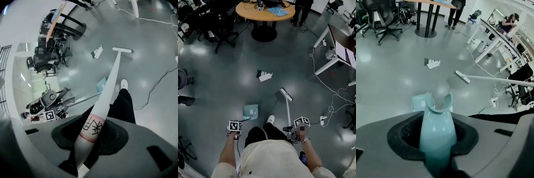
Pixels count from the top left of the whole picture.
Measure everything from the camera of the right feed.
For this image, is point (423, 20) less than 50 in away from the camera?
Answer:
no
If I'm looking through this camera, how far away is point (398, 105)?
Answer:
about 69.3 cm
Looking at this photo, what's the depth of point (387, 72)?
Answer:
about 72.8 cm
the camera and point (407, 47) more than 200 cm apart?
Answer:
no
